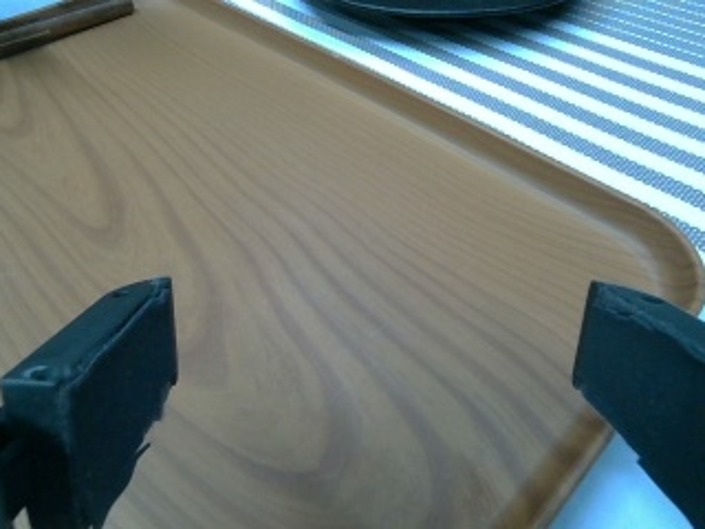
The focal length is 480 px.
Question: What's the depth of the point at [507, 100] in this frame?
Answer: 9.7 inches

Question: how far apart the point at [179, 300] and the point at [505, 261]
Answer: 4.5 inches

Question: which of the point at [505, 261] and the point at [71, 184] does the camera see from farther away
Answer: The point at [71, 184]

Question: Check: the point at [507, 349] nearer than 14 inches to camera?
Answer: Yes

